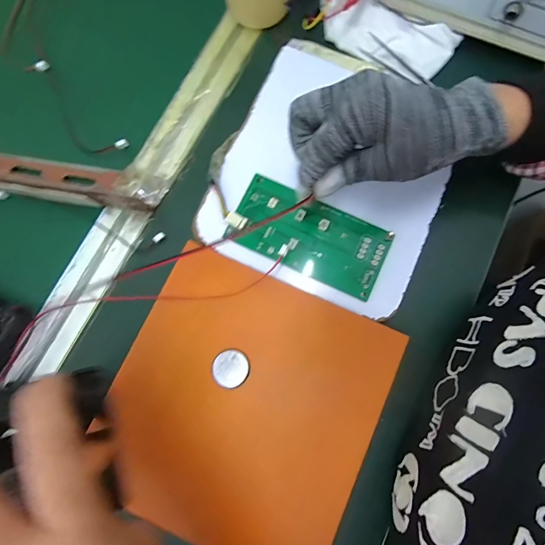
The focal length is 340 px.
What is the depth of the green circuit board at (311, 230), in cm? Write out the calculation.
Endpoints: (238, 205), (381, 269)
True size ~ 13.5 cm
Apparent size = sqrt((381 - 238)**2 + (269 - 205)**2) = 157 px
Distance from the camera = focal length * true size / apparent size = 340 * 13.5 / 157 = 29.2 cm
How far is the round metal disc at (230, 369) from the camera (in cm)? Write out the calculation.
Endpoints: (230, 348), (230, 389)
True size ~ 3.2 cm
Apparent size = 389 - 348 = 41 px
Distance from the camera = focal length * true size / apparent size = 340 * 3.2 / 41 = 26.5 cm
